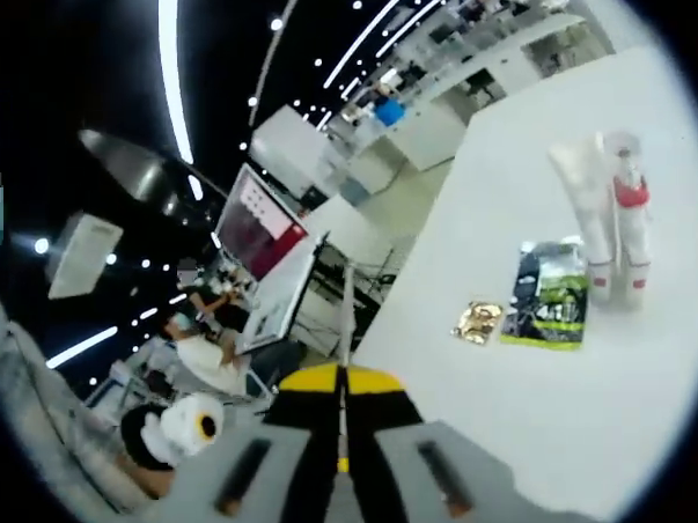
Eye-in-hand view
For this image, determine the depth of the surface at [512, 412].
18.1 cm
checking depth order, the small gold foil packet at [478, 322] or the surface at [306, 175] nearer the camera?
the small gold foil packet at [478, 322]
How much is the distance from the small gold foil packet at [478, 322] to the surface at [306, 175]?
454.0 cm
What's the distance to the surface at [301, 279] from the camera position?
46.9 cm
Which has the larger depth value, the surface at [294, 360] or the surface at [369, 97]?
the surface at [369, 97]
what is distance between the surface at [337, 134] and the surface at [301, 279]
514.3 cm
